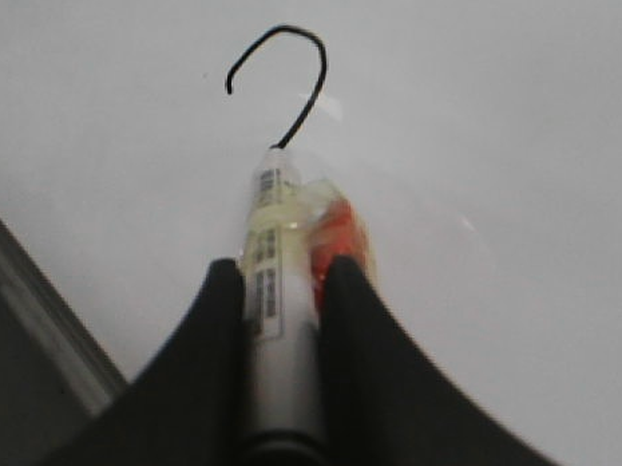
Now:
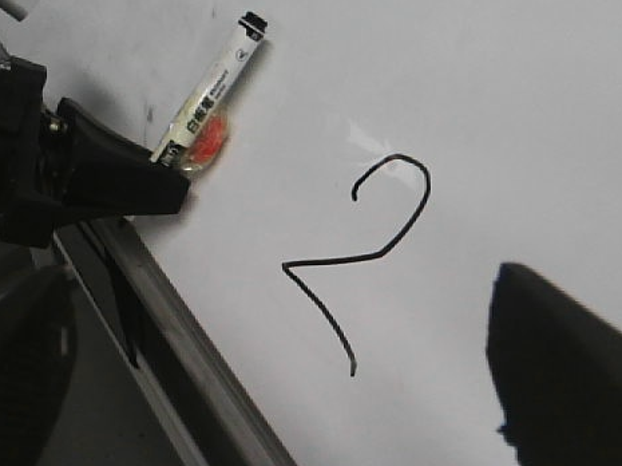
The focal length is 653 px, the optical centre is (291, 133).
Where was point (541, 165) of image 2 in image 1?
[469, 15]
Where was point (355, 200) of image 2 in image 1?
[230, 92]
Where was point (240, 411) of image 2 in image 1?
[100, 381]
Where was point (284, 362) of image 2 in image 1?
[153, 312]
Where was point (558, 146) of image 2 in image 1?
out of view
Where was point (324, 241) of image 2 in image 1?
[194, 152]
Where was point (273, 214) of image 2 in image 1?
[128, 125]
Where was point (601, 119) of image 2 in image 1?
out of view
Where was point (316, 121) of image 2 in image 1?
out of view
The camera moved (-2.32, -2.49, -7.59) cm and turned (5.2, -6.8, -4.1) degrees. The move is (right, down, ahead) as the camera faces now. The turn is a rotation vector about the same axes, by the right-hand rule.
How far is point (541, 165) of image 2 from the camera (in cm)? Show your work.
Same point in image 1: (469, 15)
Lens distortion: small
With the camera's turn undone = (469, 15) rotated by (-5.2, 6.8, 4.1) degrees = (559, 88)
Shift in y = 88 - 165 = -77 px
Pixels from centre = 88 - 133 = -45 px
Depth = (focal length · move down - pixels from centre · move ahead) / shift = (653 · (-2.49) - (-45) · (-7.59)) / (-77) = (-1625.97 - 341.55) / (-77) = -1967.52 / (-77) = 25.6 cm
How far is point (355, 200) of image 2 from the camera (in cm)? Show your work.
Same point in image 1: (230, 92)
Lens distortion: small
With the camera's turn undone = (230, 92) rotated by (-5.2, 6.8, 4.1) degrees = (309, 150)
Shift in y = 150 - 200 = -50 px
Pixels from centre = 150 - 133 = 17 px
Depth = (focal length · move down - pixels from centre · move ahead) / shift = (653 · (-2.49) - 17 · (-7.59)) / (-50) = (-1625.97 - (-129.03)) / (-50) = -1496.94 / (-50) = 29.9 cm
